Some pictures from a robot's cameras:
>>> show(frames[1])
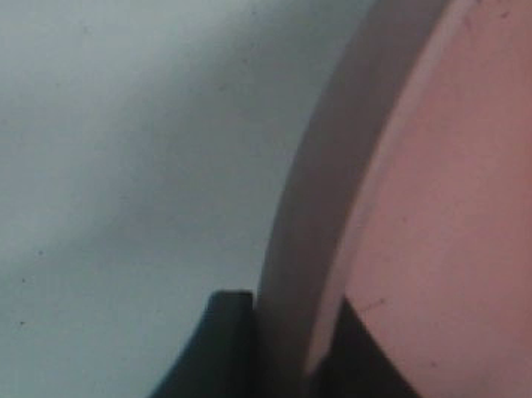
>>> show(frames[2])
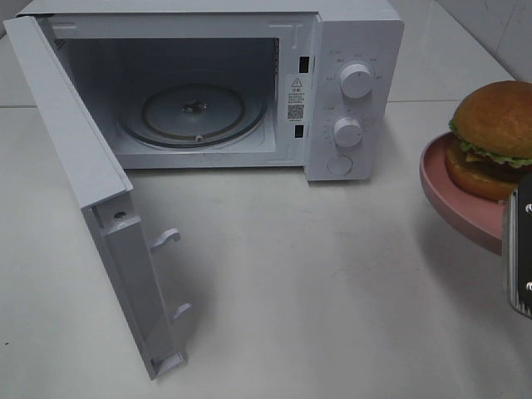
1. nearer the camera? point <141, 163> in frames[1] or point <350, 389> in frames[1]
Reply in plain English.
Point <350, 389> in frames[1] is closest.
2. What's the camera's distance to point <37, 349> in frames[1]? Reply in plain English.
It's 25.7 cm away.
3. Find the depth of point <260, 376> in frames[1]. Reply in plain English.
Approximately 10.2 cm.
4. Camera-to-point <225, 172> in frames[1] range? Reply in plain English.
The camera is 28.2 cm from point <225, 172> in frames[1].
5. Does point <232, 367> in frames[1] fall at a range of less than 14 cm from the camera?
Yes
